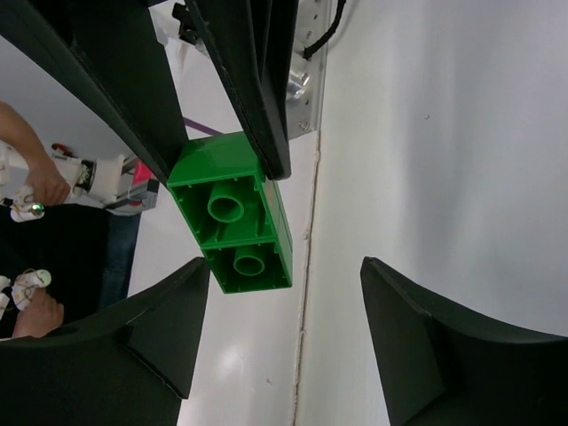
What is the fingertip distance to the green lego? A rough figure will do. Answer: approx. 4 cm
